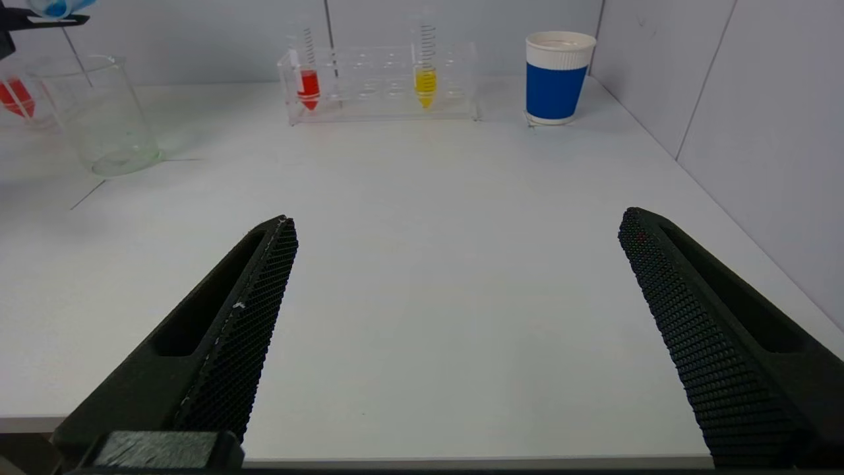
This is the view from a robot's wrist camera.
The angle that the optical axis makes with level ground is 37°.
